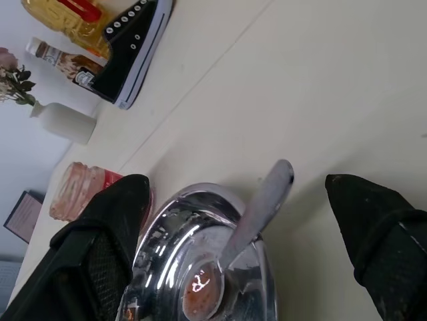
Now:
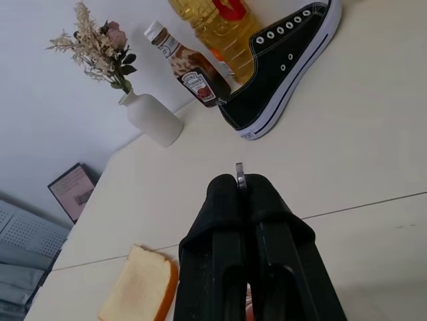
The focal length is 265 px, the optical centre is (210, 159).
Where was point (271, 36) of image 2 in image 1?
[118, 25]
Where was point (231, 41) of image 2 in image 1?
[99, 38]
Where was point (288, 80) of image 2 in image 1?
[142, 54]
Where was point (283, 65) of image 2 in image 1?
[132, 45]
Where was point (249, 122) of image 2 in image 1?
[118, 93]
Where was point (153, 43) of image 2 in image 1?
[37, 56]
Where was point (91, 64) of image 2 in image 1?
out of view
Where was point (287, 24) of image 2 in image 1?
[129, 13]
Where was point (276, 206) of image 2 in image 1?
on the gripper
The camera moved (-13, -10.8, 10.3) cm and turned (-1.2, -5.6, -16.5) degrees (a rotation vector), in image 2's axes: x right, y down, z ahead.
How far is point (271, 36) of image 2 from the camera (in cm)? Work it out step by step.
In image 1: (118, 25)
Lens distortion: small
Without the rotation = (118, 25) rotated by (1.2, 5.6, 16.5) degrees = (187, 4)
Disparity in x = 187 - 271 = -84 px
Pixels from centre = 187 - 210 = -23 px
Depth = (focal length * move right - pixels from centre * move ahead) / disparity = (265 * (-13) - (-23) * 10.3) / (-84) = (-3445 - (-236.9)) / (-84) = -3208.1 / (-84) = 38.2 cm
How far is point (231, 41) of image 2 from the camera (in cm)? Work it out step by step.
In image 1: (99, 38)
Lens distortion: small
Without the rotation = (99, 38) rotated by (1.2, 5.6, 16.5) degrees = (165, 12)
Disparity in x = 165 - 231 = -66 px
Pixels from centre = 165 - 210 = -45 px
Depth = (focal length * move right - pixels from centre * move ahead) / disparity = (265 * (-13) - (-45) * 10.3) / (-66) = (-3445 - (-463.5)) / (-66) = -2981.5 / (-66) = 45.2 cm
